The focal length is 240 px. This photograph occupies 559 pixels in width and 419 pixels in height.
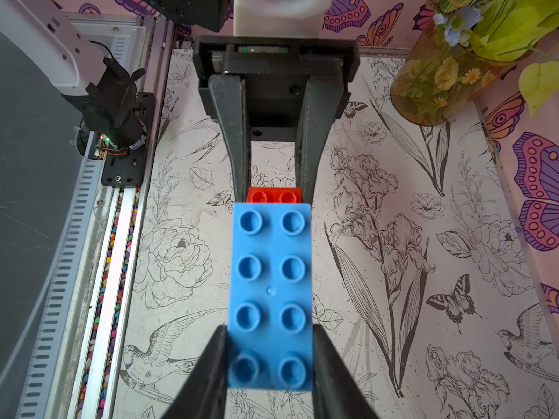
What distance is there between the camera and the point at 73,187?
413 millimetres

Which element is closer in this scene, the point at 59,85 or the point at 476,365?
the point at 59,85

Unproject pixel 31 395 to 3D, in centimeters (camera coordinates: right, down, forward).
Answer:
(-35.6, 24.9, 32.6)

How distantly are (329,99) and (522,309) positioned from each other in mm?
539

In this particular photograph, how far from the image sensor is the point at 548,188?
45.8 cm

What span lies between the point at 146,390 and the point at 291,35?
0.45m

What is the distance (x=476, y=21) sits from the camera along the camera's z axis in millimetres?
357

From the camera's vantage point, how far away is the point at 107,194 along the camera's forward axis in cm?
41.5

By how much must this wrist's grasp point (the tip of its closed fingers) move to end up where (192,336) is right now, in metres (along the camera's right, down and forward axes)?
(-0.134, 0.137, 0.273)

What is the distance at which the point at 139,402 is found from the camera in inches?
13.32

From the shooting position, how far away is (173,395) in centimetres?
34.5

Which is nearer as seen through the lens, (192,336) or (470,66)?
(192,336)

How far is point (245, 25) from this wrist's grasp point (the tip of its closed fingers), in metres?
0.16

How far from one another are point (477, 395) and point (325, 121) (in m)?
0.49

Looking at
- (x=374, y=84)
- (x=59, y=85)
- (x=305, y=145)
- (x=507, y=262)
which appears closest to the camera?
(x=305, y=145)

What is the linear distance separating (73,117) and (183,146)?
0.23 meters

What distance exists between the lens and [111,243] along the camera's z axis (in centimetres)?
39.9

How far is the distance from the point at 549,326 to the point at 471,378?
0.579ft

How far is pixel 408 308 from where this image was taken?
414 mm

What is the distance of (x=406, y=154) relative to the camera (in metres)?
0.50

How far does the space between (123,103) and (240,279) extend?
0.39 m

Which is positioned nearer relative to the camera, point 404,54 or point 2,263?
point 2,263

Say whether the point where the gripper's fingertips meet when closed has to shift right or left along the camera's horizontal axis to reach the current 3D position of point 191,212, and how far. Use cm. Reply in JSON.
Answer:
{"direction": "left", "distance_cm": 15.8}

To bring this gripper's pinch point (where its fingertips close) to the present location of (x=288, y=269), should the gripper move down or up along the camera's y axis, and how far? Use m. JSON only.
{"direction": "up", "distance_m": 0.028}

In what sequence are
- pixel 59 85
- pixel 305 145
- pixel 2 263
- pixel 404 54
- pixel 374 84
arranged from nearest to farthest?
pixel 305 145 → pixel 59 85 → pixel 2 263 → pixel 374 84 → pixel 404 54

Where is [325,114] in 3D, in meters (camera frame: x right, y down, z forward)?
(0.026, -0.051, 0.135)

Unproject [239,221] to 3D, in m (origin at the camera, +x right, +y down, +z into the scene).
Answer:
(-0.015, 0.004, 0.089)
